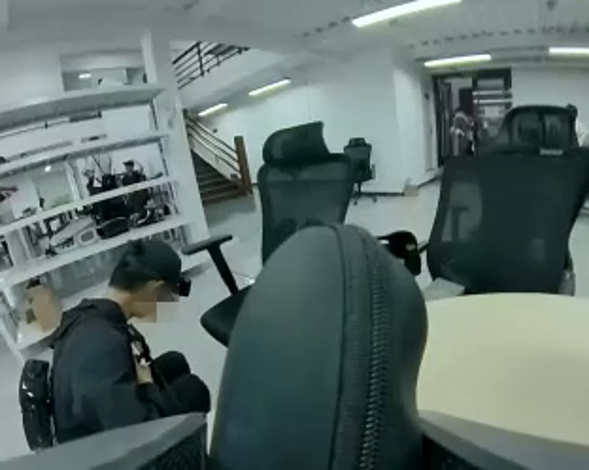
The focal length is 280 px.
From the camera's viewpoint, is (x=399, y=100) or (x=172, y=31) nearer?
(x=172, y=31)

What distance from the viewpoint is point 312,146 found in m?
1.156

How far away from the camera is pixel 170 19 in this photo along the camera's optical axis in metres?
2.759

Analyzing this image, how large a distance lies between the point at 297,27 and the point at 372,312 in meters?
4.834

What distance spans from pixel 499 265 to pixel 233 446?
105.4 centimetres

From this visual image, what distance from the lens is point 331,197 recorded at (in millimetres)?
1154

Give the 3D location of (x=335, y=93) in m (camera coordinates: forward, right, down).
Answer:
(5.216, 0.756, -2.716)

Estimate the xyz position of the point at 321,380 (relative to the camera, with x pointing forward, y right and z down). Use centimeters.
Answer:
(7.0, 0.7, 3.9)

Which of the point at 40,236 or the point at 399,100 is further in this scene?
the point at 399,100

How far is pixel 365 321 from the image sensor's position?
0.074 meters

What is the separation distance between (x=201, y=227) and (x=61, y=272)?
1.957 m

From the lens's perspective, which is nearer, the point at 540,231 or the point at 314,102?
the point at 540,231

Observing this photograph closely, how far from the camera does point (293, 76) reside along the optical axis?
560.6 cm

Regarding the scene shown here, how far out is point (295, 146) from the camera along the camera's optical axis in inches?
47.43

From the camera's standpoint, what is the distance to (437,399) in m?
0.315

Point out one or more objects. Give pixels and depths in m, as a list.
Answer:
- case (319, 450): 0.064 m
- zipper (359, 435): 0.065 m

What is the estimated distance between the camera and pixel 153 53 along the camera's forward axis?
2651mm

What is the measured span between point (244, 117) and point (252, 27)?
2820 millimetres
